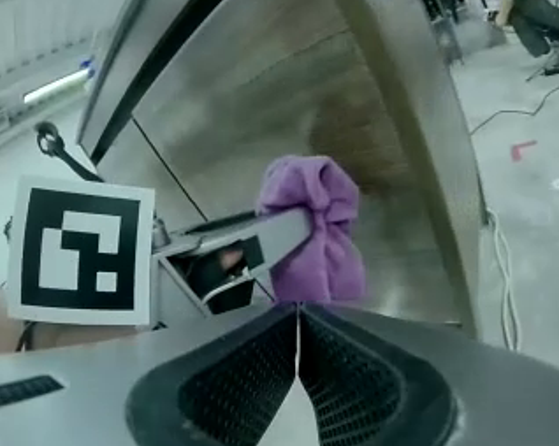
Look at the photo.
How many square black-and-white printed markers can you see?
One

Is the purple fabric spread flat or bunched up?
Bunched up

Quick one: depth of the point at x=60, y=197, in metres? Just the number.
0.100

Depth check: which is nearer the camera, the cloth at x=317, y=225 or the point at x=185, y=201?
cloth at x=317, y=225

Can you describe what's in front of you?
A purple cloth is pinched by a grey gripper-like tool, in front of a brownish surface with a metallic-looking edge. A square black-and-white marker is on the left, and your own dark gripper fingers are at the bottom. A pale floor with a cable and a red mark is visible on the right, and a bright light is at the upper left.

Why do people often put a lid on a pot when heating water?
The lid traps heat and steam, so the water boils faster.

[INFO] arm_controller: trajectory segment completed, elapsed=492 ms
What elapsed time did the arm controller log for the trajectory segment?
492 ms

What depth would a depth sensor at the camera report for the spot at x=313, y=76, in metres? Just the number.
0.185

